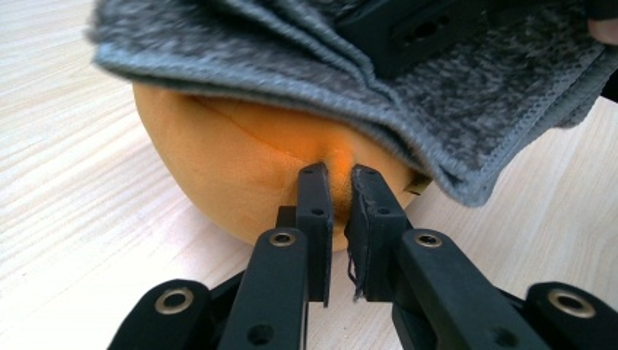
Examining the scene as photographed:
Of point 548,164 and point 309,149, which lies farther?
point 548,164

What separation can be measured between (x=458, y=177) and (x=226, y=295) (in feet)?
0.278

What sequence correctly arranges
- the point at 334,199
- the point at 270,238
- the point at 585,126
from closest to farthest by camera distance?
the point at 270,238, the point at 334,199, the point at 585,126

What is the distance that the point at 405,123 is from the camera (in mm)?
102

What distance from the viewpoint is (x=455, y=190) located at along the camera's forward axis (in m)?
0.110

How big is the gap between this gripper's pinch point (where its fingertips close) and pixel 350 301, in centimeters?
7.4

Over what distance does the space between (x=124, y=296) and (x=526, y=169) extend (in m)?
0.271

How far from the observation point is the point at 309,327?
0.494 feet

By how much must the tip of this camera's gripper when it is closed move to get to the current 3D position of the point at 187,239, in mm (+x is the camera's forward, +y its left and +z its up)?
(58, 76, -28)

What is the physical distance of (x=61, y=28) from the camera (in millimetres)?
287

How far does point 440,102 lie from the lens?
10.6 cm

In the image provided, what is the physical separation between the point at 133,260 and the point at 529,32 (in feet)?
0.628

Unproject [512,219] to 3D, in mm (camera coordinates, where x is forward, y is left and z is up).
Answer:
(203, -131, -29)

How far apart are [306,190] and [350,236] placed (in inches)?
0.78

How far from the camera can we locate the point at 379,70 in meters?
0.105

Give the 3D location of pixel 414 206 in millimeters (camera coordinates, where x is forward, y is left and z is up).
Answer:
(201, -67, -20)

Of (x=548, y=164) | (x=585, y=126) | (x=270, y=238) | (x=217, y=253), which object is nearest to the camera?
(x=270, y=238)

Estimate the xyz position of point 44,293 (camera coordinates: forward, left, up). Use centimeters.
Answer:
(14.8, 12.5, -5.6)

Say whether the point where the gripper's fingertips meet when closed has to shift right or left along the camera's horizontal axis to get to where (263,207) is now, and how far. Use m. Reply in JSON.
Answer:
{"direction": "left", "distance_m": 0.024}

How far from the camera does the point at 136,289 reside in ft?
0.503

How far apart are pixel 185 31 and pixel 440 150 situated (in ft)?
0.288

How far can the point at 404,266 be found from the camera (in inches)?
2.67

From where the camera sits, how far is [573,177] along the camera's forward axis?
23.4cm

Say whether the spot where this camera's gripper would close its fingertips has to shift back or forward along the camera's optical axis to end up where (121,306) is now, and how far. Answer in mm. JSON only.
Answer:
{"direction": "forward", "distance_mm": 34}

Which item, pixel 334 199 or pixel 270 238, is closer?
pixel 270 238

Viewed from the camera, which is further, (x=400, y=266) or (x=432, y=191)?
(x=432, y=191)
